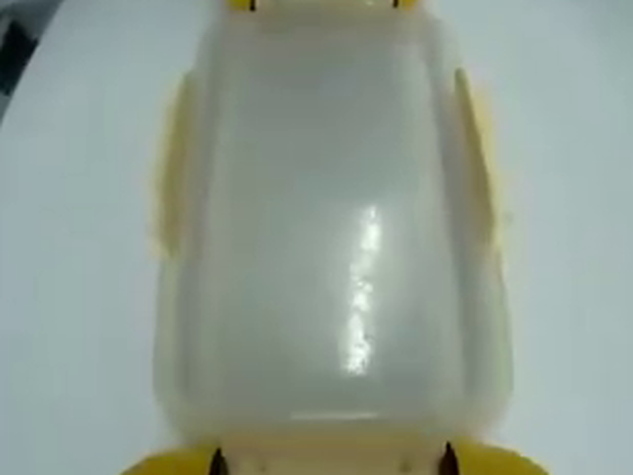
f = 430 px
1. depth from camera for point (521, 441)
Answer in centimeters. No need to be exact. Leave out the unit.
12
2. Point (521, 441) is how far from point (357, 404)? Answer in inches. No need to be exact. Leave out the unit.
2
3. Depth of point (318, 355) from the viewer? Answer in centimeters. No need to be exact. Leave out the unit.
13
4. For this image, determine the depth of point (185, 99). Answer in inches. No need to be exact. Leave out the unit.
7
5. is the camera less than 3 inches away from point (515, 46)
No.
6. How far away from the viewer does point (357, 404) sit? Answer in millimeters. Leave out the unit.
124
